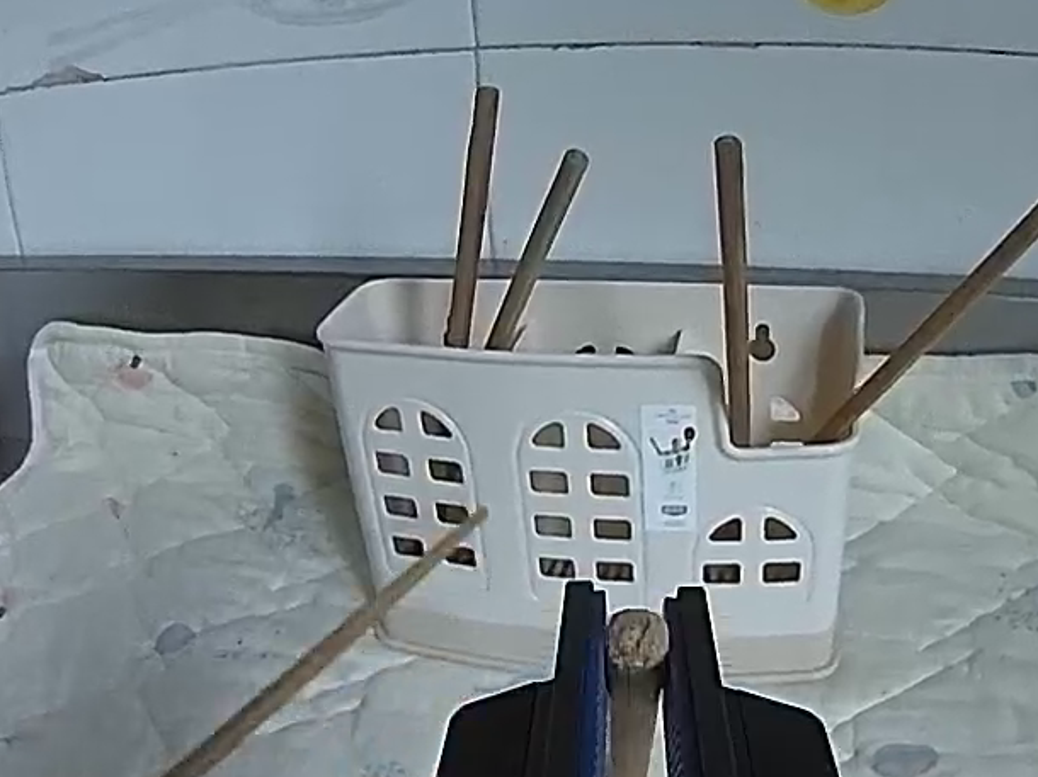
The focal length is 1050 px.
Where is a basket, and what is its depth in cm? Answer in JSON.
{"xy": [589, 453], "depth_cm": 36.4}
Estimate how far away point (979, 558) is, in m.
0.459
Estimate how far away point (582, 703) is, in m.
0.098
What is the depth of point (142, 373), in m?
0.562
